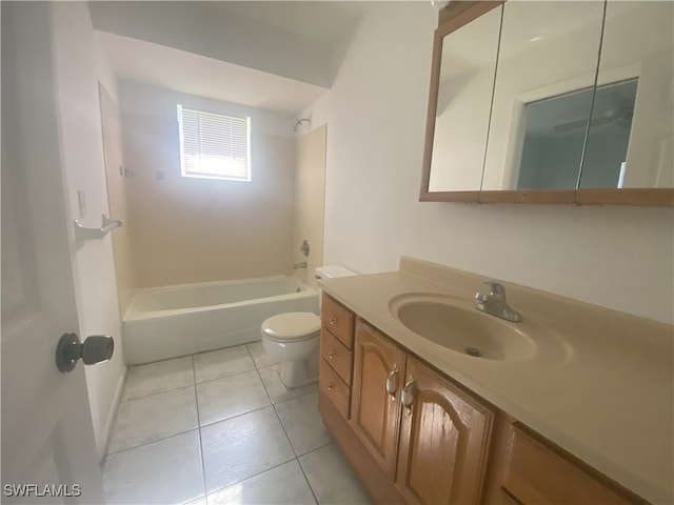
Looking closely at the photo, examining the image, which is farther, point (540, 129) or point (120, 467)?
point (120, 467)

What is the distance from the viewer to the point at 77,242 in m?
1.11

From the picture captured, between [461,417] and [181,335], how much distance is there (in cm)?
207

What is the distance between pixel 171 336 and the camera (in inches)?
80.9

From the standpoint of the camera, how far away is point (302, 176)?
2.84 m

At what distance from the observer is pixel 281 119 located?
2879mm

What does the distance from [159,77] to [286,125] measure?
1.16 meters

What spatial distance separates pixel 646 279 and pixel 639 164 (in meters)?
0.32

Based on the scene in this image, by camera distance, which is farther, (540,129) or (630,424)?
(540,129)

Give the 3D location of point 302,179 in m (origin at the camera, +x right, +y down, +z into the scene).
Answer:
(-0.36, -0.77, 2.85)

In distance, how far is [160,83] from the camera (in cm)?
225

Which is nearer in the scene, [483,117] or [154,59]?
[483,117]

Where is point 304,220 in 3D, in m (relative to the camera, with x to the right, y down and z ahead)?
(-0.34, -0.34, 2.87)

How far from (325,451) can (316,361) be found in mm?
595

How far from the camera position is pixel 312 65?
2088 mm

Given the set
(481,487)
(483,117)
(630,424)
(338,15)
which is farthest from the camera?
(338,15)

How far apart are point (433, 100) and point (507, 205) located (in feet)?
2.02

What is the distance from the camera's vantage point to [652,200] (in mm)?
714

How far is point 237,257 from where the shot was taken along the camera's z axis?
2.97 meters

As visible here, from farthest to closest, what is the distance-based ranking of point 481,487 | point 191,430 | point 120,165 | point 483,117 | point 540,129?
point 120,165 → point 191,430 → point 483,117 → point 540,129 → point 481,487

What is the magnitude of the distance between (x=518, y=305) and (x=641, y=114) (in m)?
0.67

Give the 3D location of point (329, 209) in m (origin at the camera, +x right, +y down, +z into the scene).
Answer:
(-0.07, -0.37, 2.35)

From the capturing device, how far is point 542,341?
827mm
